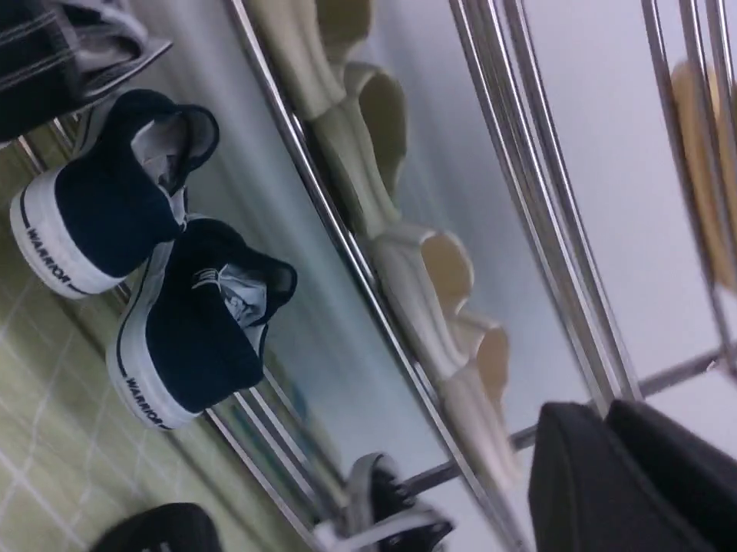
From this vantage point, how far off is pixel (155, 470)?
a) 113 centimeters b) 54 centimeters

b

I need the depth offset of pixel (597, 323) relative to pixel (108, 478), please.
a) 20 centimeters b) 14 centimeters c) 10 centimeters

a

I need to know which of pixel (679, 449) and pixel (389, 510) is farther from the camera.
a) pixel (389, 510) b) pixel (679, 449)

a

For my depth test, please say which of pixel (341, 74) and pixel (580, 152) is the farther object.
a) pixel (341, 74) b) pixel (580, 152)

b

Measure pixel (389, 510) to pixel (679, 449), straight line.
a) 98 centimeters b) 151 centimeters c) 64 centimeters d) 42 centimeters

c

